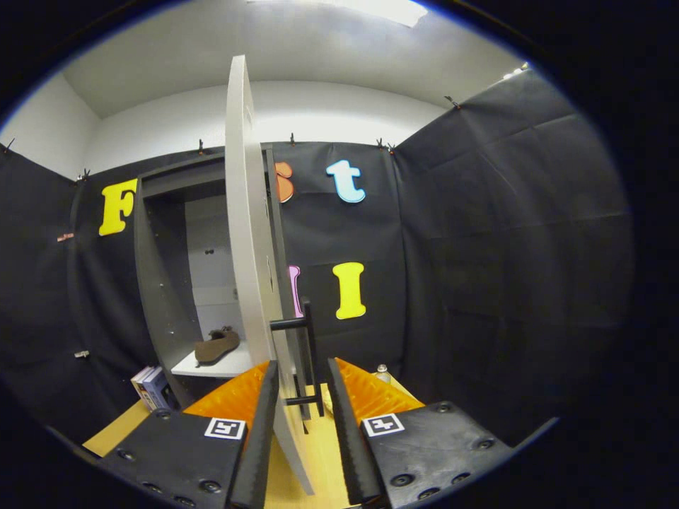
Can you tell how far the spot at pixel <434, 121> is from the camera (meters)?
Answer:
0.755
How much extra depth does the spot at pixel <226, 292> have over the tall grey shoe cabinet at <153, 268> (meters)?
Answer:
0.246
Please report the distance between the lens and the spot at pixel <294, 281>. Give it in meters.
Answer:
0.866
